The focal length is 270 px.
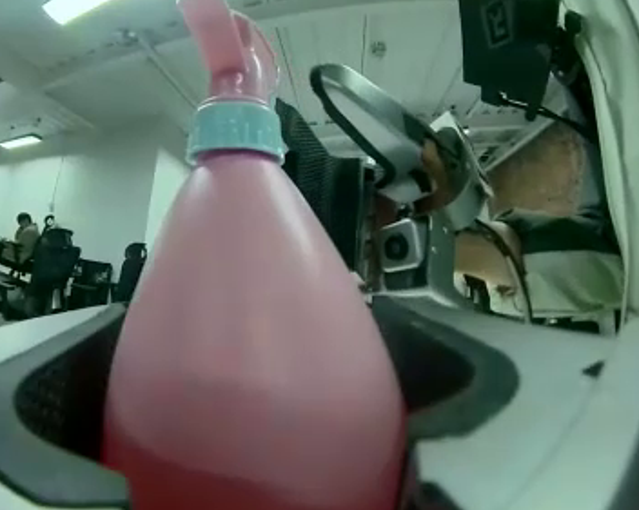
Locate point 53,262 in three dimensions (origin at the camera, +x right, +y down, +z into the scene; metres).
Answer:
(-2.139, 0.227, 1.661)

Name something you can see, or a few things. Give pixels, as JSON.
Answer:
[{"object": "teal collar", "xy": [235, 127]}]

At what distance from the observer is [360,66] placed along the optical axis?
6.864ft

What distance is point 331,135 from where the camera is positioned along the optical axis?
3489mm

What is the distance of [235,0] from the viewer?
127.2 cm

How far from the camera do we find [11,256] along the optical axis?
5.758 feet

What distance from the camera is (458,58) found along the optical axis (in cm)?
202.9

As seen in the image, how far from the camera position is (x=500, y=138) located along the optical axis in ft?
11.161

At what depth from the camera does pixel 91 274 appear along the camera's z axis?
2.268 metres

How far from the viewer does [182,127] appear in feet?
8.893
